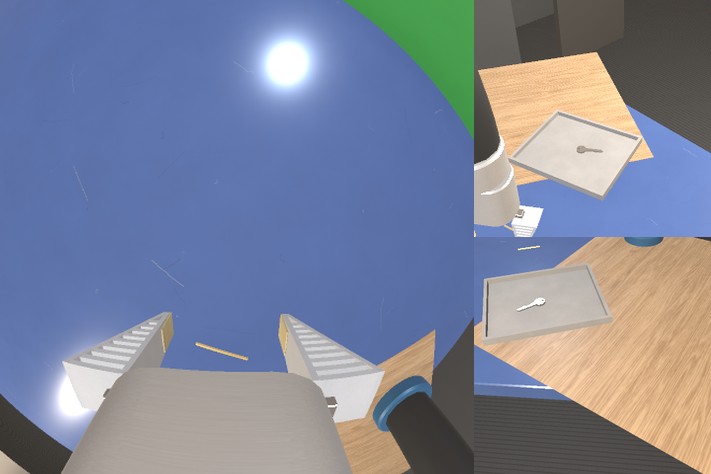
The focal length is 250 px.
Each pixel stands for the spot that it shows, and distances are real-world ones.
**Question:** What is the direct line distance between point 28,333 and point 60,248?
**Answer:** 0.132 metres

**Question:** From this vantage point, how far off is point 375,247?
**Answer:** 0.195 metres

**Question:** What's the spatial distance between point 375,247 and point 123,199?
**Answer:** 0.219 metres

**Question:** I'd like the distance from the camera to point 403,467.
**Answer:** 0.266 metres

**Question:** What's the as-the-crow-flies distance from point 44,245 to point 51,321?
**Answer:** 0.084 metres

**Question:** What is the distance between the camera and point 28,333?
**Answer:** 0.200 metres

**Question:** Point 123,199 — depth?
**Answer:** 0.184 metres

